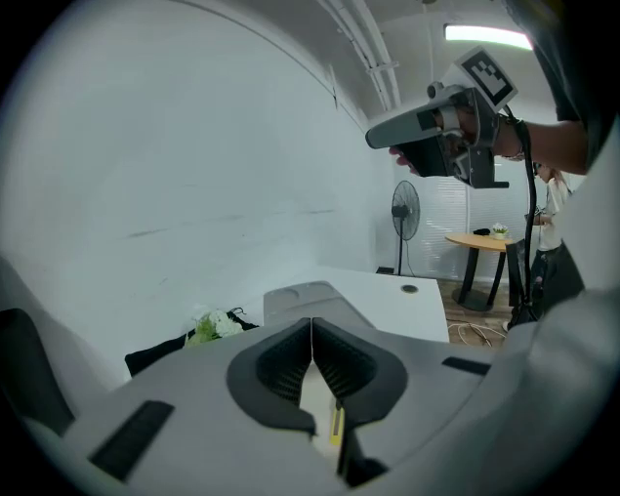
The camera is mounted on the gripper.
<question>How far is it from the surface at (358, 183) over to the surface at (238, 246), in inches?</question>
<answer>53.3 in</answer>
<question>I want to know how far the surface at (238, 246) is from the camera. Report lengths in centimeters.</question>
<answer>48.1 cm</answer>
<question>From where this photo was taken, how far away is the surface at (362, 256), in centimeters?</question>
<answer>159.2 cm</answer>
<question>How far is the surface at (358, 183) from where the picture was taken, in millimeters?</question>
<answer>1396 mm</answer>
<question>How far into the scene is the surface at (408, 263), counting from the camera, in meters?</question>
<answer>1.943 m</answer>
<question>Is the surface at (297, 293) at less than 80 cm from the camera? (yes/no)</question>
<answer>yes</answer>
